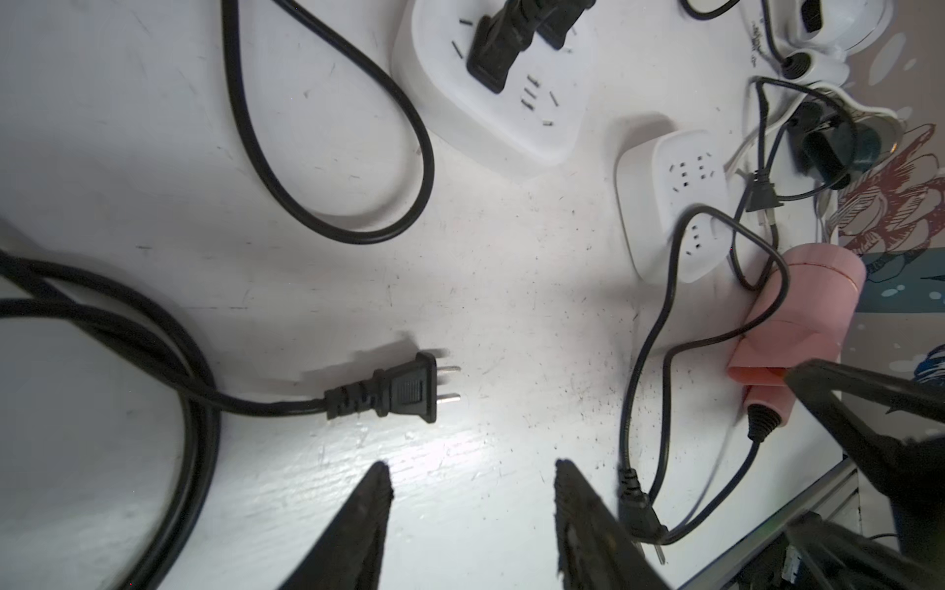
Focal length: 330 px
1. Given the gripper's current pointing direction, how far ahead of the fingertips is the white power strip at pixel (513, 130)? Give it in cm.
about 10.5 centimetres
2. From the wrist cam's point of view, where is the white power strip at pixel (513, 130) relative to the gripper's aim, horizontally and vertically? Give it in cm.
2.0 centimetres right; 8.0 centimetres up
3. How far am I from the black plug at pixel (398, 390), measured at the fingertips? Give it in cm.
about 5.5 centimetres
